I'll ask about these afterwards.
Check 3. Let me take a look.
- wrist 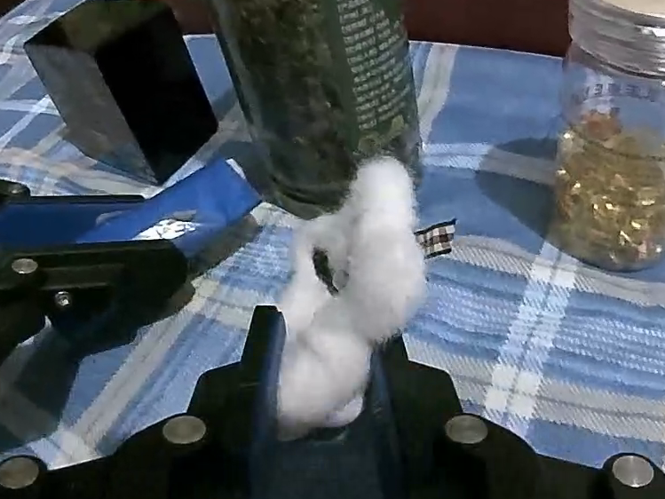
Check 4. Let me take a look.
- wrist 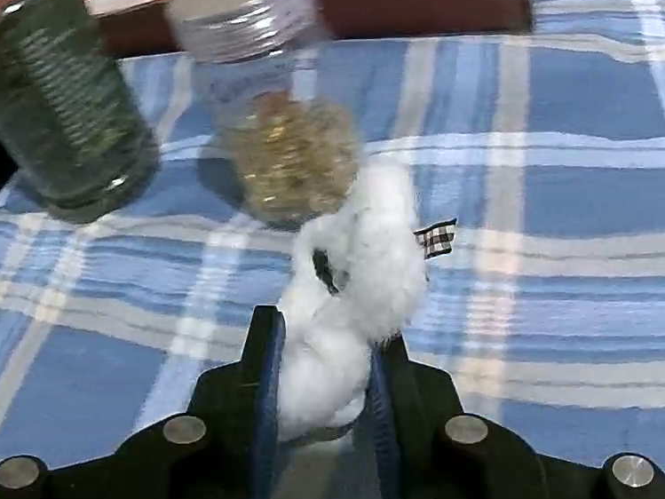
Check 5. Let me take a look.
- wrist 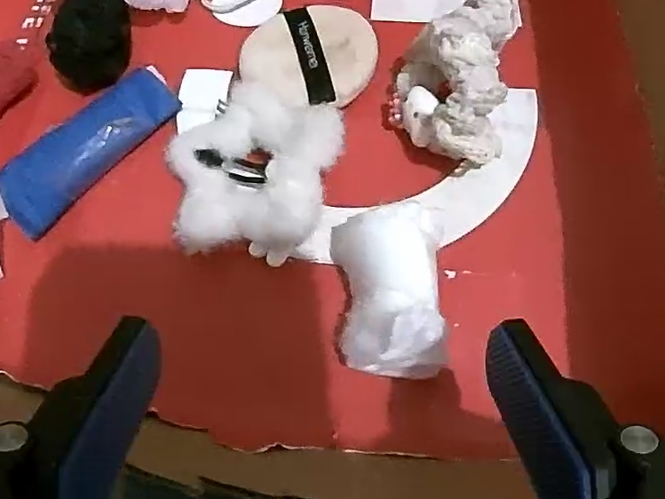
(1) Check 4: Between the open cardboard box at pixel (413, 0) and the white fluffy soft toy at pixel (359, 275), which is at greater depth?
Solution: The open cardboard box
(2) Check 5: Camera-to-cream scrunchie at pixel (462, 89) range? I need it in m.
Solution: 0.16 m
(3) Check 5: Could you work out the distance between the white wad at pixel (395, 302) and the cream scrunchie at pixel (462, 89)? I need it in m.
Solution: 0.07 m
